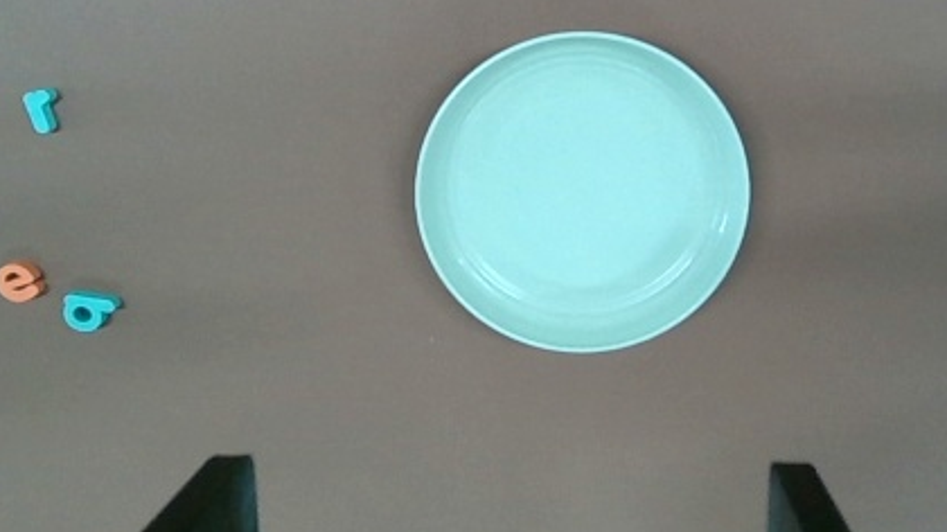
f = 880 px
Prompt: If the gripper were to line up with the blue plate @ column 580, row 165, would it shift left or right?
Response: right

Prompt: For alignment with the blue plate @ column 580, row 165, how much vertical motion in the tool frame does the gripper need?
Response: up 1.5 centimetres

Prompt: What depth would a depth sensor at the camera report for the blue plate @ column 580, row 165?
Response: approx. 53.4 centimetres

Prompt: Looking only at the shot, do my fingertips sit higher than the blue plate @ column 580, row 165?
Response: no

